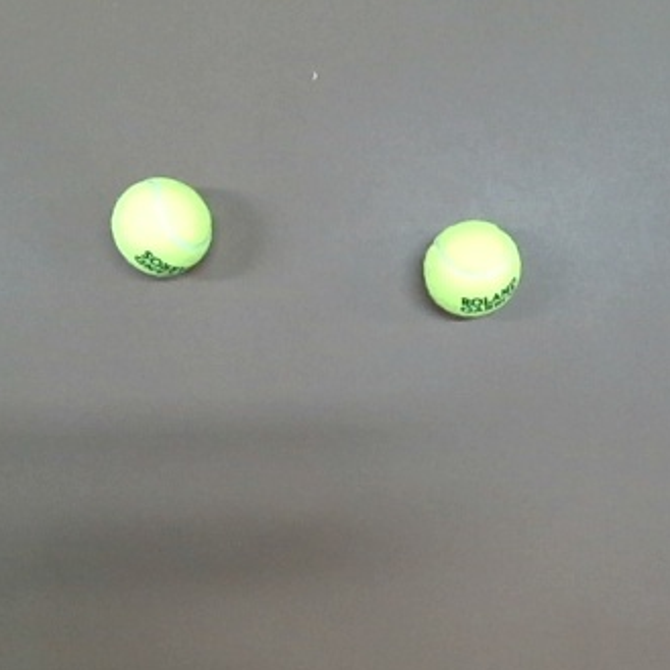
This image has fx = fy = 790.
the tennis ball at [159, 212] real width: 6.6 centimetres
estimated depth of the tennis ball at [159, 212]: 53.6 centimetres
